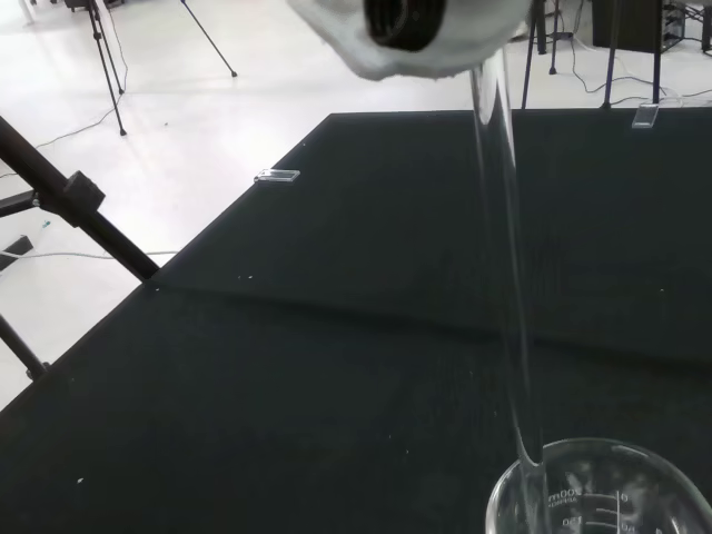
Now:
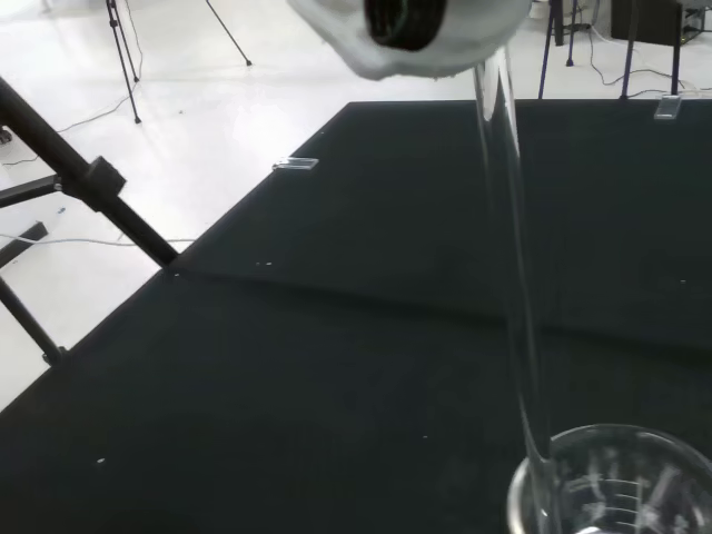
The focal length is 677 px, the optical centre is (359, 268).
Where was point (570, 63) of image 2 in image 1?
[553, 72]
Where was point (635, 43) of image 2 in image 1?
[617, 51]
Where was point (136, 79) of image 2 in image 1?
[121, 91]
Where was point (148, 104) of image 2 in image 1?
[134, 116]
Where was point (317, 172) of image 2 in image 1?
[299, 184]
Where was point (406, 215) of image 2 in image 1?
[388, 226]
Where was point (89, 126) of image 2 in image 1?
[75, 138]
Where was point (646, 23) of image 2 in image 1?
[627, 31]
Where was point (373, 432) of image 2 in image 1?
[354, 446]
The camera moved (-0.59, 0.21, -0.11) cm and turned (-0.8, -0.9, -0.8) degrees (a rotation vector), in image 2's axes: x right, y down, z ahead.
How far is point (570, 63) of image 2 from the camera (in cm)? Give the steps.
In image 1: (553, 72)
Lens distortion: small
Corrected for the turn = (553, 72) rotated by (0.8, 0.9, 0.8) degrees = (568, 64)
Parallax in x = 568 - 570 = -2 px, too small to triangulate
Estimated depth ~ 260.3 cm
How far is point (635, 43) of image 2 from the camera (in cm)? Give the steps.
In image 1: (617, 51)
Lens distortion: small
Corrected for the turn = (617, 51) rotated by (0.8, 0.9, 0.8) degrees = (634, 43)
Parallax in x = 634 - 635 = -1 px, too small to triangulate
Estimated depth ~ 263.5 cm
